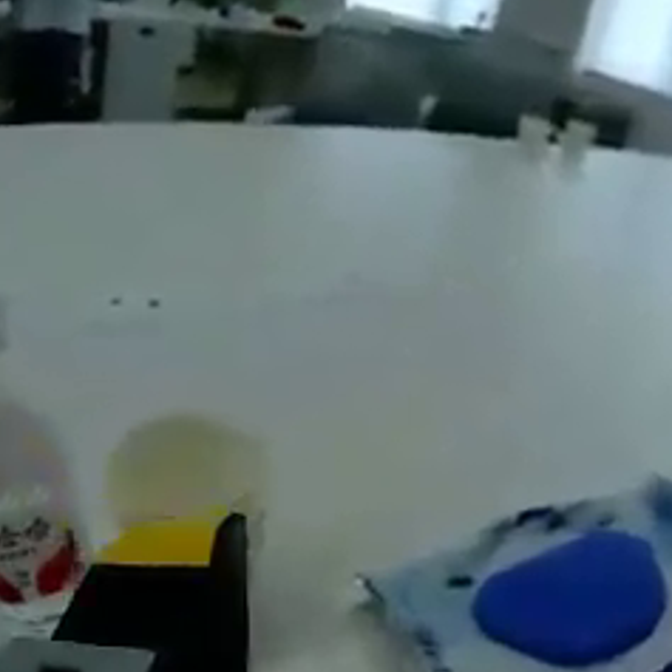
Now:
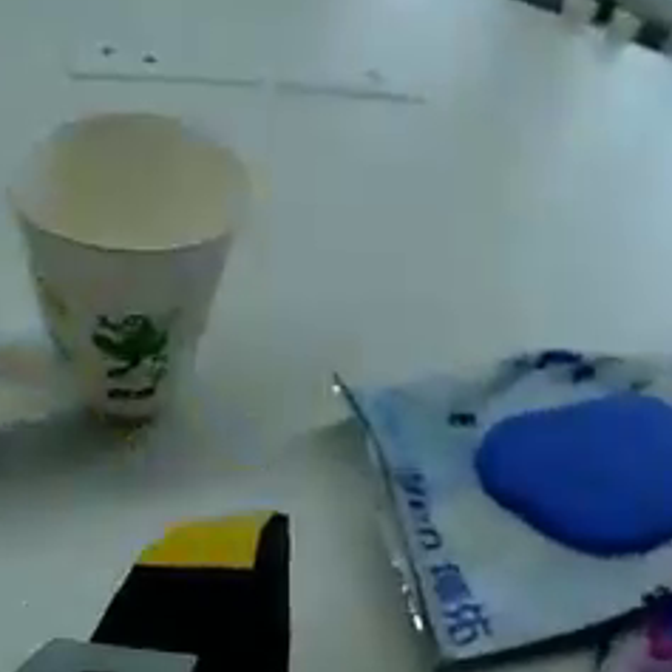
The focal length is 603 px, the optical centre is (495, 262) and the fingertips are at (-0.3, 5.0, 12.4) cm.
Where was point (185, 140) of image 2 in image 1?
[208, 431]
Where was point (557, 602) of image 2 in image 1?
out of view
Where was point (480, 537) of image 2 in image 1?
[482, 667]
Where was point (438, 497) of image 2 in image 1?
[446, 644]
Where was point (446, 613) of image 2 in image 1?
out of view
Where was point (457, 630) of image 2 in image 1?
out of view
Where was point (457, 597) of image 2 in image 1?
out of view
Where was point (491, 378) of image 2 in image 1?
[477, 545]
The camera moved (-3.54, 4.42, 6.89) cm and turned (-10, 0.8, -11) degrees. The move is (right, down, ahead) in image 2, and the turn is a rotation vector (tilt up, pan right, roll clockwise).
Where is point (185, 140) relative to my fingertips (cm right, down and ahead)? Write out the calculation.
Match in image 1: (208, 431)
Lens distortion: too large to triangulate
Estimated depth ≈ 16.7 cm
Right of the camera ≈ -9.6 cm
Down from the camera ≈ -3.8 cm
Offset = (right, down, depth) − fingertips = (-9.6, -3.8, 16.7) − (-0.3, 5.0, 12.4) = (-9.3, -8.8, 4.3) cm
Is that point where the fingertips would close? no
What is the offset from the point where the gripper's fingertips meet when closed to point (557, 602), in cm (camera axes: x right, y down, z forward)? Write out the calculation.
Match in image 1: out of view, so can't triangulate
Estimated depth ≈ 17.3 cm
Right of the camera ≈ 2.0 cm
Down from the camera ≈ 11.0 cm
Offset = (right, down, depth) − fingertips = (2.0, 11.0, 17.3) − (-0.3, 5.0, 12.4) = (2.3, 6.0, 4.9) cm
Is that point where the fingertips would close? no
